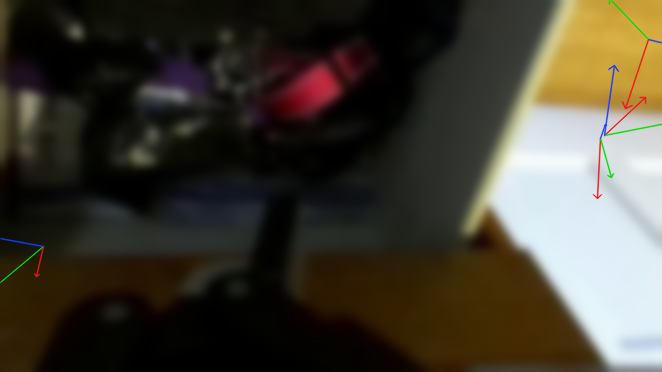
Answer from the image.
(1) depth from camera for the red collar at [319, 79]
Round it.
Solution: 45 centimeters
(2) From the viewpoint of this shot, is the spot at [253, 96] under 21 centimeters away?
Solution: no
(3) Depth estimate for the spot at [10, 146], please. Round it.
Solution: 45 centimeters
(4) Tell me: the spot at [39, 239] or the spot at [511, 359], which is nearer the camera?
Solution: the spot at [511, 359]
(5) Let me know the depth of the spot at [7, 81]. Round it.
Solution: 42 centimeters
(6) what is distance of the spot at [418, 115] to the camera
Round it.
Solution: 50 centimeters
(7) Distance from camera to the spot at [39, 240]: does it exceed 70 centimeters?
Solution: no
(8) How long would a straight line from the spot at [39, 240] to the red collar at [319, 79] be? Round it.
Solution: 20 centimeters
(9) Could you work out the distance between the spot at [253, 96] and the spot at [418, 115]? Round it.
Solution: 12 centimeters
